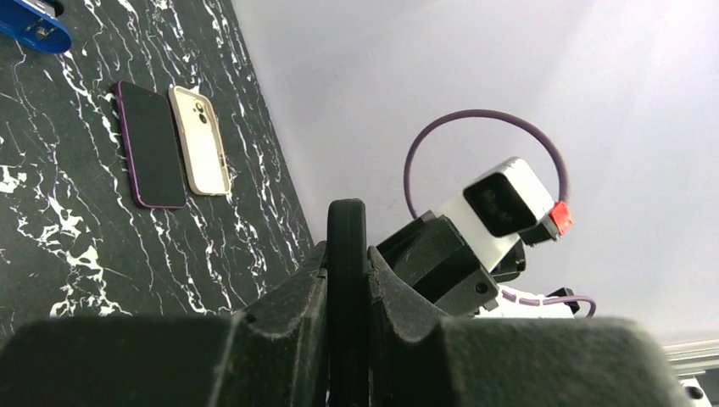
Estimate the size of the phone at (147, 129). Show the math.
Real span ≈ 14.8 cm
Opposite edges: (140, 86), (162, 207)
Apparent span = √((162 − 140)² + (207 − 86)²) = 123 px
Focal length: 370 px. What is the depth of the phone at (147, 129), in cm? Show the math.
Distance from the camera = focal length × real span ÷ apparent span = 370 × 14.8 ÷ 123 = 44.5 cm
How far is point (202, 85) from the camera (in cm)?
56.5
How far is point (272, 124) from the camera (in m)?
0.775
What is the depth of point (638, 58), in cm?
64.0
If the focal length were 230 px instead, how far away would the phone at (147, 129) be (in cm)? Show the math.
Distance from the camera = focal length × real span ÷ apparent span = 230 × 14.8 ÷ 123 = 27.7 cm
